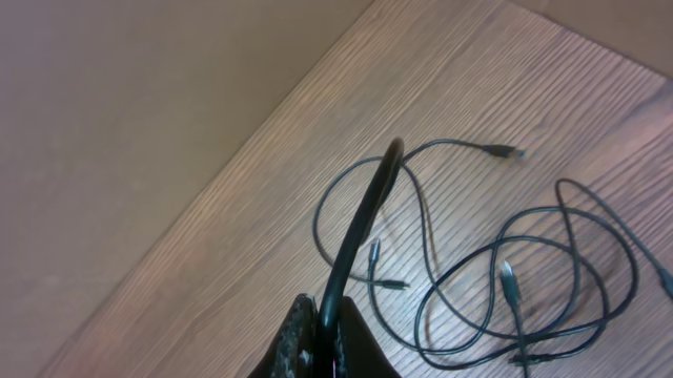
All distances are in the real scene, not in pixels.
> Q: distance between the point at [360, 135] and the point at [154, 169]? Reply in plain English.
Roughly 11.9 inches.
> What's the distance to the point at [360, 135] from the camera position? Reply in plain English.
That's 19.5 inches.
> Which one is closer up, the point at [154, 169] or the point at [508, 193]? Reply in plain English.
Going with the point at [508, 193].
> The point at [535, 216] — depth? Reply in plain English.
Roughly 15.3 inches from the viewpoint.
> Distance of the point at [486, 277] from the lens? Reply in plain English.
The point at [486, 277] sits about 15.5 inches away.
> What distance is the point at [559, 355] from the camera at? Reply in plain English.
Approximately 13.9 inches.
